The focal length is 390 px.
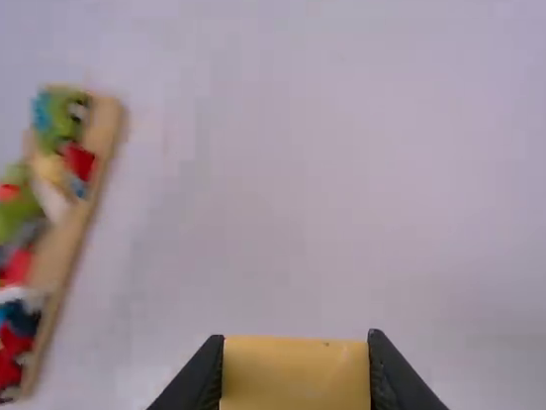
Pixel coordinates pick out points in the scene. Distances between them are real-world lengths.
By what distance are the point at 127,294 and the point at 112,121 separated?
0.752 feet

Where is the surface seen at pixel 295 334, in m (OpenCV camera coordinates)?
(0.015, 0.084, 0.250)

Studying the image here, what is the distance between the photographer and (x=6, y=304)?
0.47 metres

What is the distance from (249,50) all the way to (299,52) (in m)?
0.06

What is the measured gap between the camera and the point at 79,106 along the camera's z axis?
523mm

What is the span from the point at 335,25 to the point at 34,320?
45.1 cm

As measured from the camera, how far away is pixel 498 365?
17.3 centimetres

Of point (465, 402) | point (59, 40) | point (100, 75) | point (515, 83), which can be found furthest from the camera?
point (59, 40)

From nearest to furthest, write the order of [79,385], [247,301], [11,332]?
[247,301]
[79,385]
[11,332]

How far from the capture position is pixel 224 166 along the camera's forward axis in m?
0.34

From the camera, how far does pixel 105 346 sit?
390 millimetres

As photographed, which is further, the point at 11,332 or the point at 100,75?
the point at 100,75

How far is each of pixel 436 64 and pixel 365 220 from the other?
0.10 metres

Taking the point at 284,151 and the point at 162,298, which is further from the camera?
the point at 162,298

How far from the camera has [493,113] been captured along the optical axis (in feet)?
0.67

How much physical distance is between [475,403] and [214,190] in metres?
0.24

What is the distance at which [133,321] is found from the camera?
0.37 meters

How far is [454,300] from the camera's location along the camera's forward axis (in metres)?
0.19

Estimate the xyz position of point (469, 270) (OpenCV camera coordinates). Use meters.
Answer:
(0.100, 0.034, 0.192)

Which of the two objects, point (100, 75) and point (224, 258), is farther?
point (100, 75)

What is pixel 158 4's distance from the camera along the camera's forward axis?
0.51 m

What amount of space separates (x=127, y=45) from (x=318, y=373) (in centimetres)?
56.1

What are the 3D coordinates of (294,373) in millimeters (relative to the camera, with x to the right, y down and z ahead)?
(5, 36, 82)
